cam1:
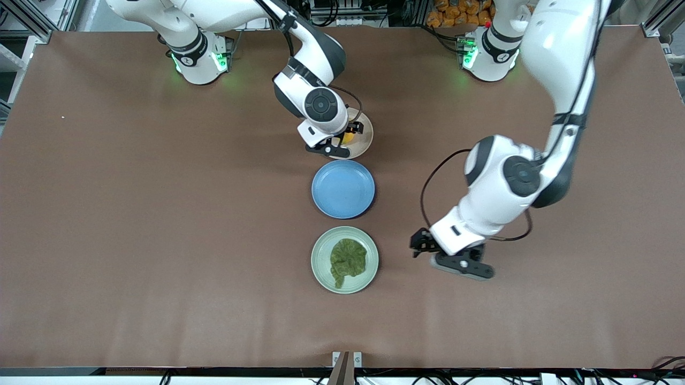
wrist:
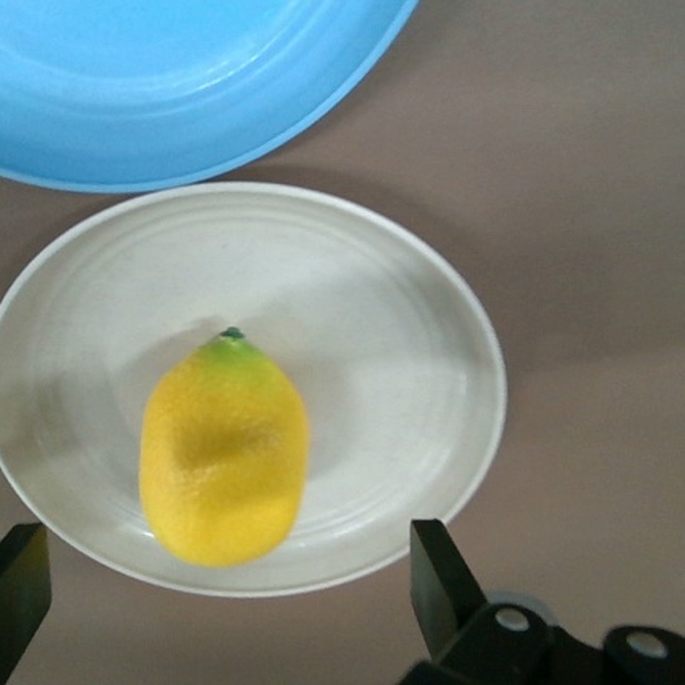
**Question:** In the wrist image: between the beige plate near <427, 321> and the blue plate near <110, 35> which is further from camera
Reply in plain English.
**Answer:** Of the beige plate near <427, 321> and the blue plate near <110, 35>, the one sitting further away is the beige plate.

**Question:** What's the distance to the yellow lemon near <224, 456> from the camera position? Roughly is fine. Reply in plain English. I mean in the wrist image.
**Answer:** Seen from the camera, the yellow lemon near <224, 456> lies at a depth of 198 mm.

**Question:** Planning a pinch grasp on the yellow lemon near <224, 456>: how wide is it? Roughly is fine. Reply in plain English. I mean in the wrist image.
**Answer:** The estimated width of the yellow lemon near <224, 456> is 58 mm.

